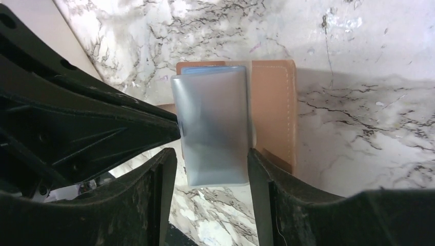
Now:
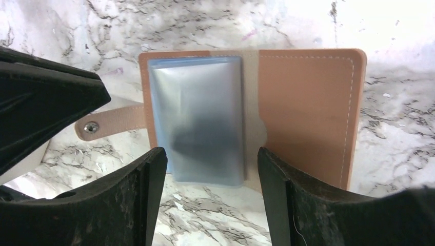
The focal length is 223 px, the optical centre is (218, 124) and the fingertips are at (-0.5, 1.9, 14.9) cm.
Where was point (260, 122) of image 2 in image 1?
[253, 125]
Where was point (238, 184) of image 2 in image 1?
[244, 182]
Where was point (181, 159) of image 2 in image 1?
[197, 158]
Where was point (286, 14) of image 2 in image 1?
[284, 28]
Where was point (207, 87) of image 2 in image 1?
[216, 93]
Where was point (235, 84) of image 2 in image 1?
[239, 90]
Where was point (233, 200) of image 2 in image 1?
[242, 195]
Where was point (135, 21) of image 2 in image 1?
[177, 39]
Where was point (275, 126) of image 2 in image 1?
[263, 129]
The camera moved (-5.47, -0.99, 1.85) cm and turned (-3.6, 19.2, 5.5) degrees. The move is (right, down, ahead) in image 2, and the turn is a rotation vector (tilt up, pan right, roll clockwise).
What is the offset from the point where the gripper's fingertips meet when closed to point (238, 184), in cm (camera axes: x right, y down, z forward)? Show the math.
Match in image 1: (244, 182)
Lens distortion: small
Without the rotation = (244, 182) rotated by (3.6, -19.2, -5.5) degrees = (173, 169)
Disparity in x = 173 − 238 = -65 px
Pixels from centre = 173 − 218 = -45 px
Depth = (focal length × move right − pixels from centre × move ahead) / disparity = (223 × (-5.47) − (-45) × 1.85) / (-65) = (-1219.81 − (-83.25)) / (-65) = -1136.56 / (-65) = 17.5 cm
Right of the camera = (x − centre x) × depth / focal length = (238 − 218) × 17.5 / 223 = 1.6 cm
Down from the camera = (y − centre y) × depth / focal length = (184 − 124) × 17.5 / 223 = 4.7 cm
Offset = (right, down, depth) − fingertips = (1.6, 4.7, 17.5) − (-0.5, 1.9, 14.9) = (2.1, 2.8, 2.6) cm
Between the fingers? no
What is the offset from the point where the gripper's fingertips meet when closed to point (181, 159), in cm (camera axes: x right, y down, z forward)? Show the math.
Match in image 1: (197, 158)
Lens distortion: small
Without the rotation = (197, 158) rotated by (3.6, -19.2, -5.5) degrees = (120, 152)
Disparity in x = 120 − 181 = -61 px
Pixels from centre = 120 − 218 = -98 px
Depth = (focal length × move right − pixels from centre × move ahead) / disparity = (223 × (-5.47) − (-98) × 1.85) / (-61) = (-1219.81 − (-181.3)) / (-61) = -1038.51 / (-61) = 17.0 cm
Right of the camera = (x − centre x) × depth / focal length = (181 − 218) × 17.0 / 223 = -2.8 cm
Down from the camera = (y − centre y) × depth / focal length = (159 − 124) × 17.0 / 223 = 2.7 cm
Offset = (right, down, depth) − fingertips = (-2.8, 2.7, 17.0) − (-0.5, 1.9, 14.9) = (-2.3, 0.8, 2.1) cm
Between the fingers? no
